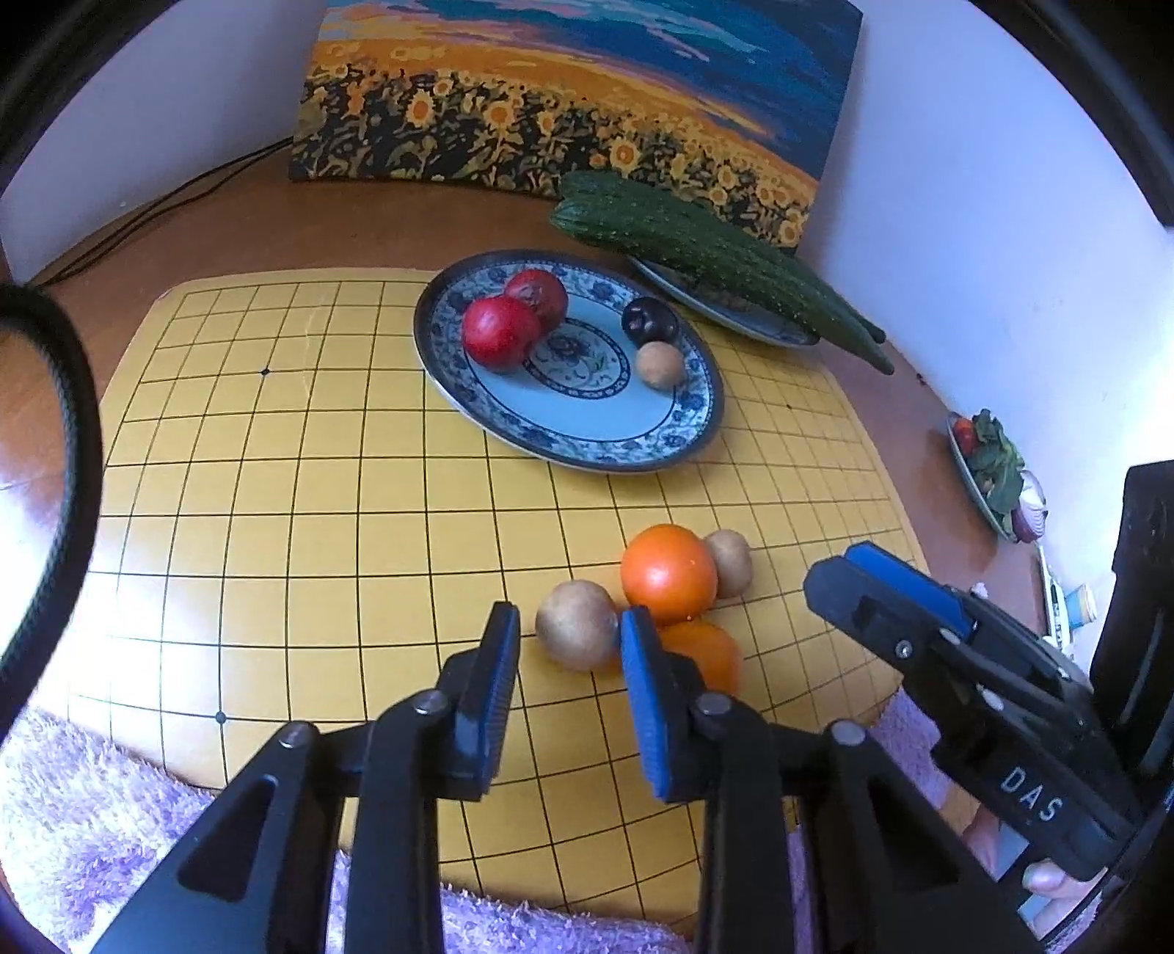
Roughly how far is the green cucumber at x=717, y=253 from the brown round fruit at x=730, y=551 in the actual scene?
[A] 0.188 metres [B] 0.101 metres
A
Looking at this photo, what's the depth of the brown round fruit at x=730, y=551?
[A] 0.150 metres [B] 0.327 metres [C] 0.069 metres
A
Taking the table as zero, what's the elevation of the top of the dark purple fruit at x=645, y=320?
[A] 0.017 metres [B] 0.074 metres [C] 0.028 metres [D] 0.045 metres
C
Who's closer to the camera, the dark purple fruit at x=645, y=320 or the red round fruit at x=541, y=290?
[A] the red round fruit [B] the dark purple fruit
A
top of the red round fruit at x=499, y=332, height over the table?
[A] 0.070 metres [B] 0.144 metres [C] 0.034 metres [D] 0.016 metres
C
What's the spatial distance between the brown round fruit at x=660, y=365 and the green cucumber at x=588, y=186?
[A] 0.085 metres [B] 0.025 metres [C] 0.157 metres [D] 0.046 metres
C
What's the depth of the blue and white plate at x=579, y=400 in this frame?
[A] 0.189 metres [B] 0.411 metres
A
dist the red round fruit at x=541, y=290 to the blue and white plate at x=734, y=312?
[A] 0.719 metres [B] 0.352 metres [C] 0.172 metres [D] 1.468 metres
C
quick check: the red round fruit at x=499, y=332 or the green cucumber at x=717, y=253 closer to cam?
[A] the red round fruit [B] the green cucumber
A
